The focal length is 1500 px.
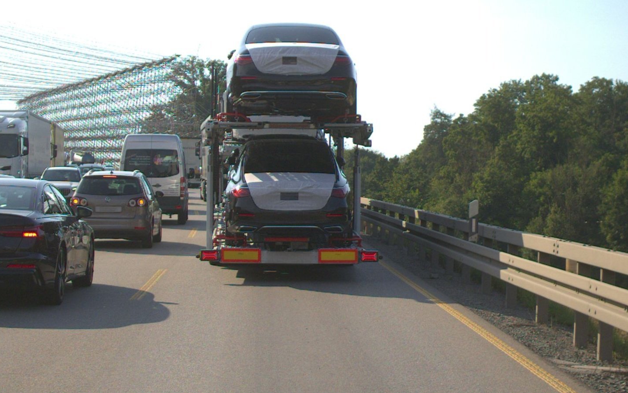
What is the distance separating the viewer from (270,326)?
49.4 ft

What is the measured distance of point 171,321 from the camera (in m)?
15.6

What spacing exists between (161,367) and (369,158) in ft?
42.8

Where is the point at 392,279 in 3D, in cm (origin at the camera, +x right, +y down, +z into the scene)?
(113, 120, 2187)

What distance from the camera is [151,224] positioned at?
30.0m

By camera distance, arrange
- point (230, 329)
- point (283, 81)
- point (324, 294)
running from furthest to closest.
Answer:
point (283, 81)
point (324, 294)
point (230, 329)

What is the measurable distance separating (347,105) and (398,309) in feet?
17.6

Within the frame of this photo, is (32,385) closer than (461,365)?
Yes

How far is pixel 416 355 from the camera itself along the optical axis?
1298 centimetres

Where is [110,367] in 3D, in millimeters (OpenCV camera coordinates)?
(-1602, 1332, 11800)

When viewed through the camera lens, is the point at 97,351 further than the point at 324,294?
No

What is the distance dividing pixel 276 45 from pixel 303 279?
336 cm

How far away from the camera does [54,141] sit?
71111 millimetres

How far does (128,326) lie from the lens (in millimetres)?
15105

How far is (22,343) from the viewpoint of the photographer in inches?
527

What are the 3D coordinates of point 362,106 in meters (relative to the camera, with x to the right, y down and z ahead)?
(0.69, -1.27, 21.45)

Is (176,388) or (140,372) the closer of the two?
(176,388)

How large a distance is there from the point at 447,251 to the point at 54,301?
10854 millimetres

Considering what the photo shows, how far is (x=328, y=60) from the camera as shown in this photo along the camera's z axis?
20.7 metres

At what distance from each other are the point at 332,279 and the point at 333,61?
10.4 ft

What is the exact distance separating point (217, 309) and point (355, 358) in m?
4.64

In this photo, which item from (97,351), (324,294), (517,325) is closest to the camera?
(97,351)

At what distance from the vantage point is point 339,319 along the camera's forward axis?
52.5ft
